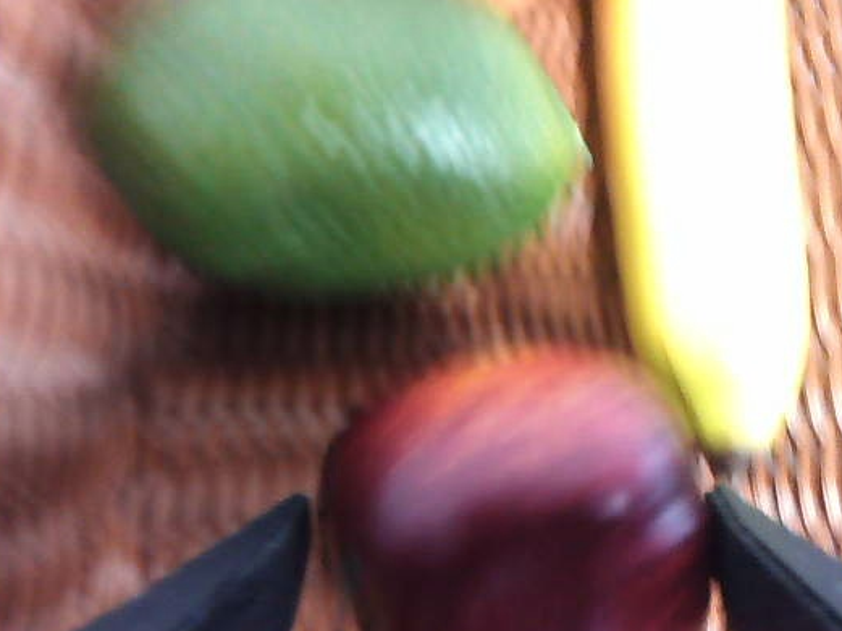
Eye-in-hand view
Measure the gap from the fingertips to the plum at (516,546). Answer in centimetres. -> 2.4
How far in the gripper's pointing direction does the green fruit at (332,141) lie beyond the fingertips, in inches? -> 0.4
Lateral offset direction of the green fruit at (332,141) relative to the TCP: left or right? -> left
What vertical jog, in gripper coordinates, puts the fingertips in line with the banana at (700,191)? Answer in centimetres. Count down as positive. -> -4.6
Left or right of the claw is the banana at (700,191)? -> right
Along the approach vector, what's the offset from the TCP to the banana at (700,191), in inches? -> 1.7
